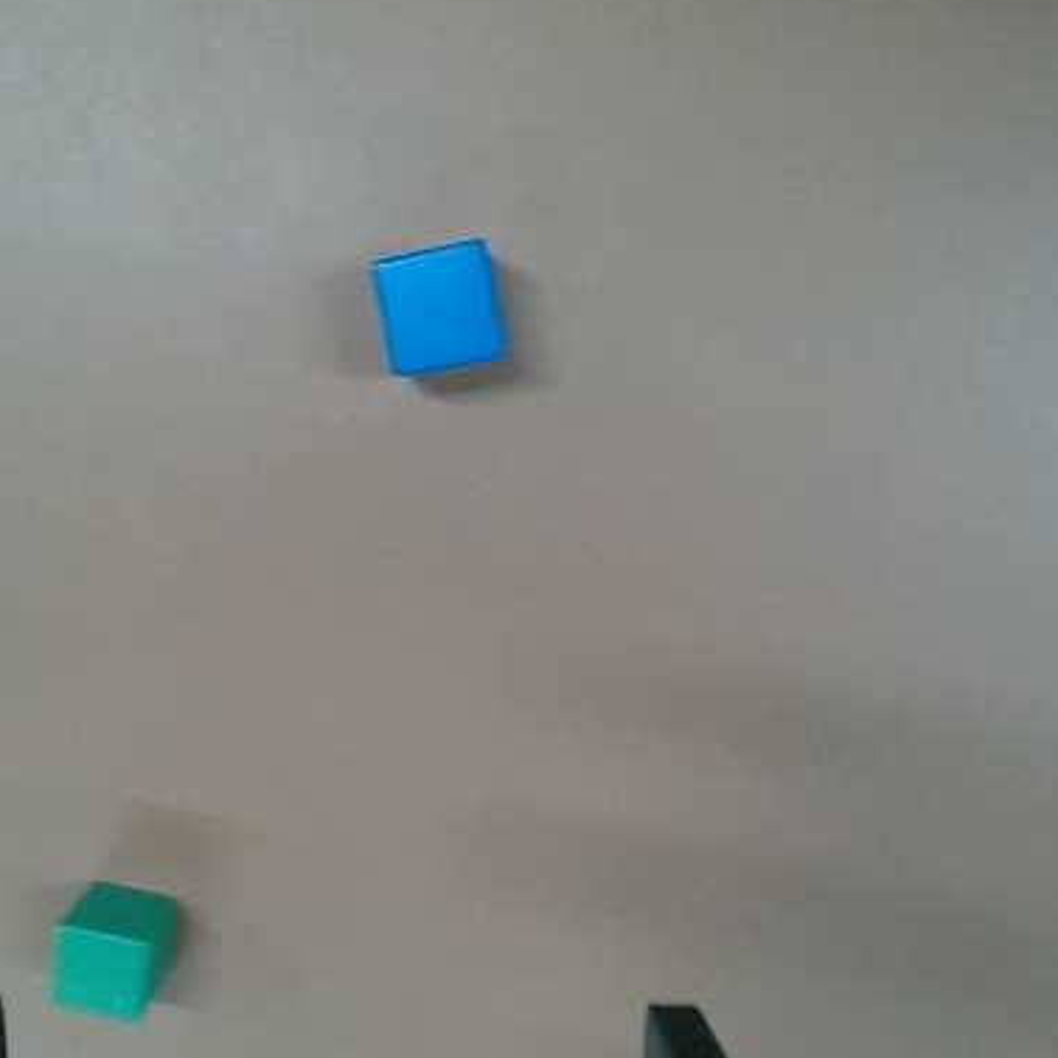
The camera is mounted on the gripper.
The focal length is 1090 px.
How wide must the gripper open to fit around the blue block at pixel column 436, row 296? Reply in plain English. Roughly 5.0 cm.
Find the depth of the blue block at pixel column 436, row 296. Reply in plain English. The depth is 46.3 cm.
